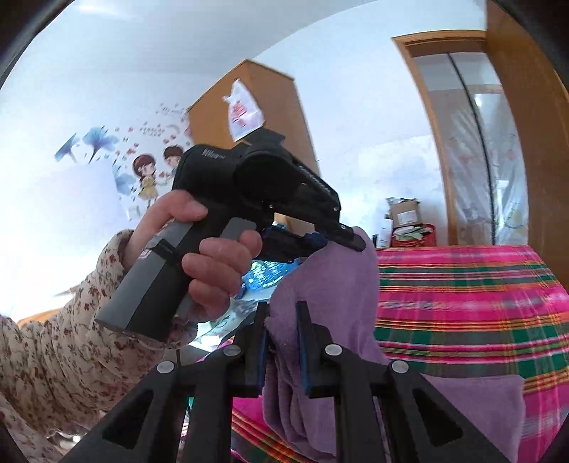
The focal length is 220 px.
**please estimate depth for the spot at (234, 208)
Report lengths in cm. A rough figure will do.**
Approximately 15 cm.

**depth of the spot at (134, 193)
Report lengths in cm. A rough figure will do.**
Approximately 134 cm.

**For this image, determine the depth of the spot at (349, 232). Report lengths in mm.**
It's 192 mm away.

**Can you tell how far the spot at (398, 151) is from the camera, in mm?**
Depth: 1265 mm.

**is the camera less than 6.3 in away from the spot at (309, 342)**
Yes.

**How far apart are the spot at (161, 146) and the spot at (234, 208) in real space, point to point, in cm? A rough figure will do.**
Just about 186 cm.

